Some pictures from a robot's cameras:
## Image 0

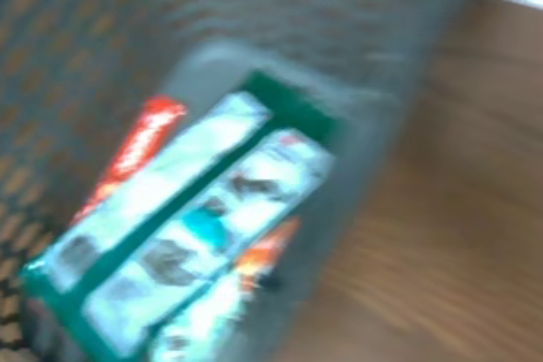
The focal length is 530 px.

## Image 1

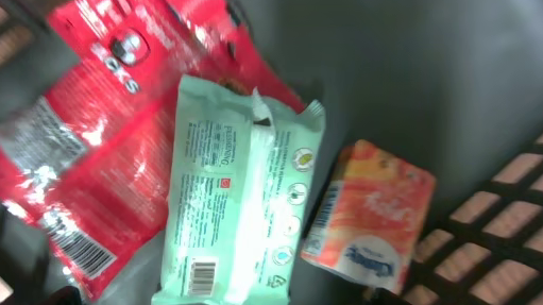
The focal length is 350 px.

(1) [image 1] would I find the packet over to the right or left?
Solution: right
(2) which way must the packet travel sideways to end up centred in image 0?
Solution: right
